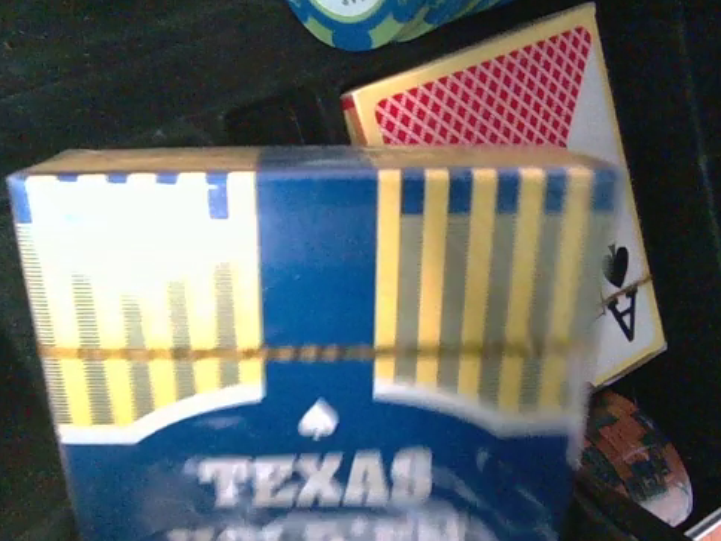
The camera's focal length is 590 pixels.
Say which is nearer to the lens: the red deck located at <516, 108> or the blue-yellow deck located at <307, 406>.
The blue-yellow deck.
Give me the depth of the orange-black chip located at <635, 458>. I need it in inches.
5.8 in.
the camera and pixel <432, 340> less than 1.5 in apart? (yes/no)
No.
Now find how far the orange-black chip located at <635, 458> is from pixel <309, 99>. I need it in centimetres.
11.6 cm.
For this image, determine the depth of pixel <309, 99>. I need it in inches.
4.8 in.
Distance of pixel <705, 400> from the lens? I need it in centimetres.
16.5 cm.
